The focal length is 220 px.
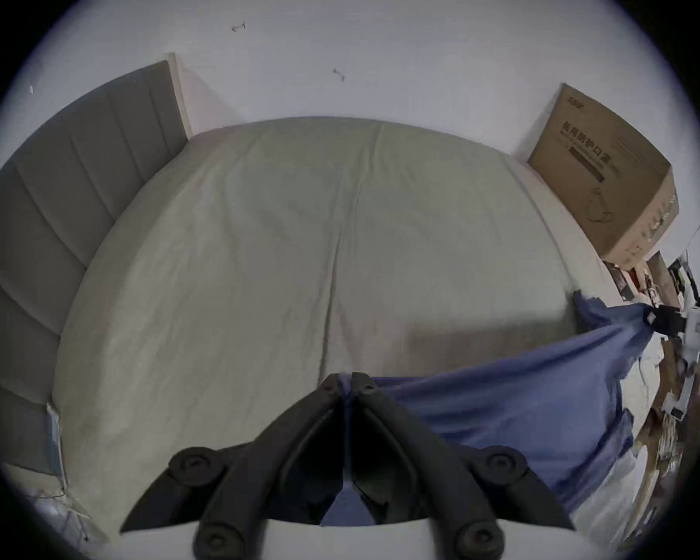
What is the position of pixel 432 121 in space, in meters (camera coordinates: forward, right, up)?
(0.652, 0.314, 0.601)

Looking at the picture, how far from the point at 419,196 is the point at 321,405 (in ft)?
1.293

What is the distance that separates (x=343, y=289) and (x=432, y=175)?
1.190 feet

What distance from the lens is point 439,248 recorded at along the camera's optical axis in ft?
1.021

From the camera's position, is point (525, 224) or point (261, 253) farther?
point (525, 224)

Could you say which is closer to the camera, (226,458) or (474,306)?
(226,458)

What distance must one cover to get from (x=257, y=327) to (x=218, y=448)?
0.458ft

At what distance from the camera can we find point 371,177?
1.313ft

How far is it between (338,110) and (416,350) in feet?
2.618

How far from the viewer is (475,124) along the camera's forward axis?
2.092ft

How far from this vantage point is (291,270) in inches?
10.51

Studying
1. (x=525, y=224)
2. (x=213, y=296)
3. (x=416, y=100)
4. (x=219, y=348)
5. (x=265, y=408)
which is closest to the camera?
(x=265, y=408)

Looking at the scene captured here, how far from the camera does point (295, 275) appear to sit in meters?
0.264

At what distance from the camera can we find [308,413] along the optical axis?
0.235 ft

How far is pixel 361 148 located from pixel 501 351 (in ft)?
1.676

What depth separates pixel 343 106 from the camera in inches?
24.20

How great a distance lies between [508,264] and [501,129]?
778 mm

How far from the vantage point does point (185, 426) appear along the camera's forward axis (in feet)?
0.497

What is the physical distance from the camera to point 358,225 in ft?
1.049

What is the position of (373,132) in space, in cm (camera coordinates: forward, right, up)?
(56.0, 7.1, 44.2)

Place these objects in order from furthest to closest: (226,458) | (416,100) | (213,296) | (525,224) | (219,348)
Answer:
(416,100) → (525,224) → (213,296) → (219,348) → (226,458)

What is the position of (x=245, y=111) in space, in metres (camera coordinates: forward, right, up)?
(0.584, -0.375, 0.620)

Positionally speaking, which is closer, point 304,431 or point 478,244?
point 304,431
